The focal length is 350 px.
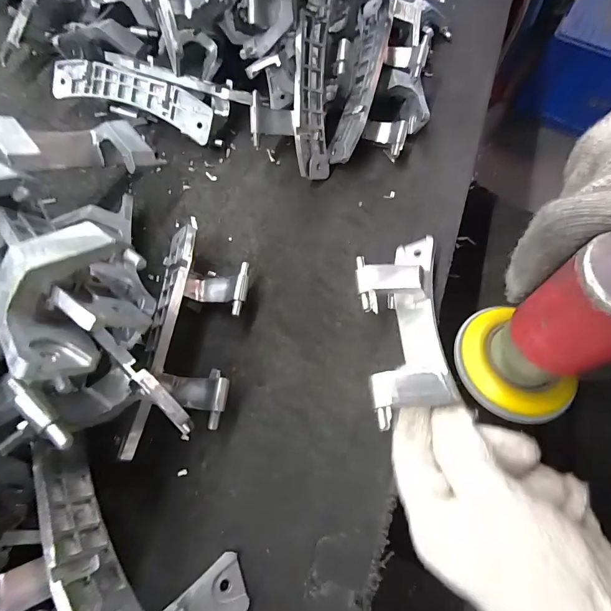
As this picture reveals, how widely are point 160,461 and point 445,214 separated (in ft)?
0.902

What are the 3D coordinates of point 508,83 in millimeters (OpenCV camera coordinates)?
(843, -920, 1383)

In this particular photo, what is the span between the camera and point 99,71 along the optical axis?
0.304 metres

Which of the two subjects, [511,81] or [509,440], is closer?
[509,440]

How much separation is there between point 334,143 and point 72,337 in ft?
0.809

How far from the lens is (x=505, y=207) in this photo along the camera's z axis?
0.481 metres

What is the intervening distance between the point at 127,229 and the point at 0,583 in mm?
198

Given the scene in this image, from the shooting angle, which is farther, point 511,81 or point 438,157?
point 511,81

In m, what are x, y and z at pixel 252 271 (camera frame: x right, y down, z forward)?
(-0.039, -0.027, 0.270)

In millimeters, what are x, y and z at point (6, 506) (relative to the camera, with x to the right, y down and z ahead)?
(-151, 101, 188)

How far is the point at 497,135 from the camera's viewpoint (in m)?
1.382

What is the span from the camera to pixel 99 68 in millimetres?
304

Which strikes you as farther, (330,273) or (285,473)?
(330,273)

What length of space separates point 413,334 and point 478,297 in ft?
0.764

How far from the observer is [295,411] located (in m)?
0.229

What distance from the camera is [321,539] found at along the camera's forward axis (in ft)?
0.674

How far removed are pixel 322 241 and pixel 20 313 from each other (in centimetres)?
19.3

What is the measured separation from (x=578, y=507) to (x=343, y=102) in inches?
12.78

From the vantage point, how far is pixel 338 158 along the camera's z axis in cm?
28.7

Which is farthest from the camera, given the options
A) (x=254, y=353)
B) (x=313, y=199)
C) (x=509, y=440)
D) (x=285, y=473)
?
(x=313, y=199)

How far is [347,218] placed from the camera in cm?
28.4

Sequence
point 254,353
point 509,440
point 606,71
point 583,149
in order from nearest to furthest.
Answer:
point 583,149
point 509,440
point 254,353
point 606,71

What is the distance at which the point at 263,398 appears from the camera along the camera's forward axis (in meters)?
0.232
